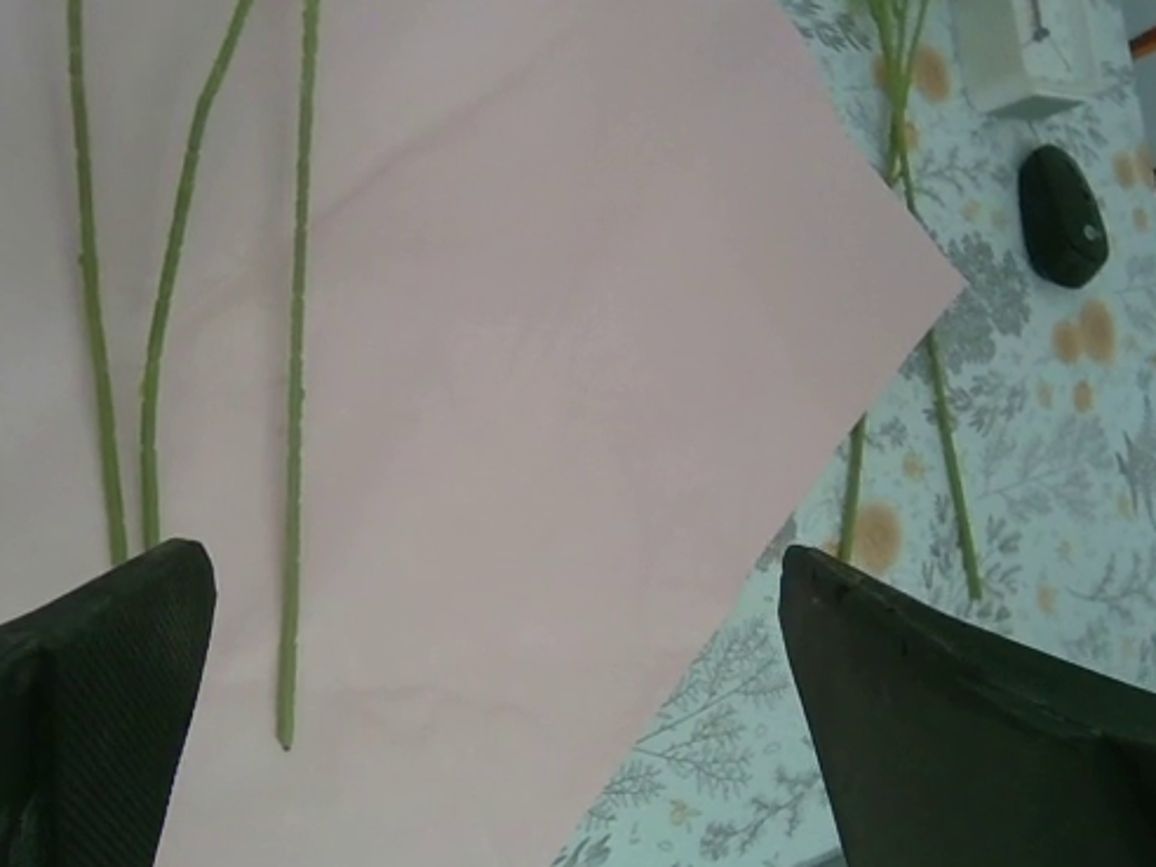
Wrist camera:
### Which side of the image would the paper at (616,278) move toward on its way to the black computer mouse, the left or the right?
right

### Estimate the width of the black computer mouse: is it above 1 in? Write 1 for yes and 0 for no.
1

